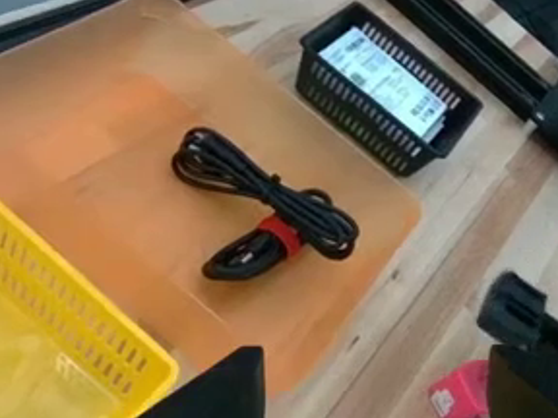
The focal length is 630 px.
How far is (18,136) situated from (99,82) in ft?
0.258

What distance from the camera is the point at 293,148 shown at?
1.590 ft

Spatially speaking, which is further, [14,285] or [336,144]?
[336,144]

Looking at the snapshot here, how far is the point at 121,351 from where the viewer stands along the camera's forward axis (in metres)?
0.329

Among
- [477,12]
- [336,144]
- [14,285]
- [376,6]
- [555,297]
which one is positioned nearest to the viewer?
[14,285]

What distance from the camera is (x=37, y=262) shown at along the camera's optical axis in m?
0.331

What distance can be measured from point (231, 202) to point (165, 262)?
0.077 m

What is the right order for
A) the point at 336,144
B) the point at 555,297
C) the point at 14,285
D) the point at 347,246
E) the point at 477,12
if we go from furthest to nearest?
the point at 477,12
the point at 555,297
the point at 336,144
the point at 347,246
the point at 14,285

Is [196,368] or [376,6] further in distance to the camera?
[376,6]

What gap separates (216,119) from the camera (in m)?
0.508

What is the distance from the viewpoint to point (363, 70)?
569 millimetres

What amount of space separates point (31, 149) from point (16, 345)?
13.9cm

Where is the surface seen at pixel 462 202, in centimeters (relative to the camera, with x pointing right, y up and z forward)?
(17.1, 0.6, 57.7)

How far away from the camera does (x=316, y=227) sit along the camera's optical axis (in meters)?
0.421

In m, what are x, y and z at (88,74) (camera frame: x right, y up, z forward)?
(-0.133, 0.094, 0.463)

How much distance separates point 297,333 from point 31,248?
17.7 centimetres

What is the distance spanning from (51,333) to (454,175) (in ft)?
1.294

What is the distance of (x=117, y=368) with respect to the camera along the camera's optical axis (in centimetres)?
33.7

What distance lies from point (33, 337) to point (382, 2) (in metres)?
0.549

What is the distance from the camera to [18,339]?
1.140 ft

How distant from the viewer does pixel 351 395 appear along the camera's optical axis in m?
0.408

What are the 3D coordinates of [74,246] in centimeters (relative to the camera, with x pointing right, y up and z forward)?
(-11.9, -2.3, 37.9)

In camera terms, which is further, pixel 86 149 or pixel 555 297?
pixel 555 297
